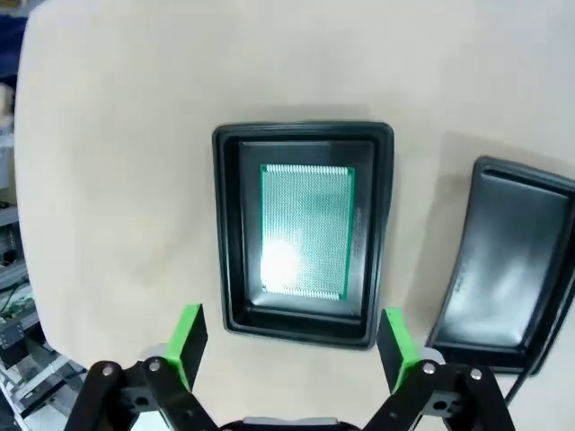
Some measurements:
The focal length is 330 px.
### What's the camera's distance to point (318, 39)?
23.5 cm

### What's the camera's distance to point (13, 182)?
118.8 cm

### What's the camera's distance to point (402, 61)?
22.3 cm

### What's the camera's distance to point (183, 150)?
28.9 cm

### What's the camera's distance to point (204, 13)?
25.1 cm

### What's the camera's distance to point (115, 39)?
27.9 cm

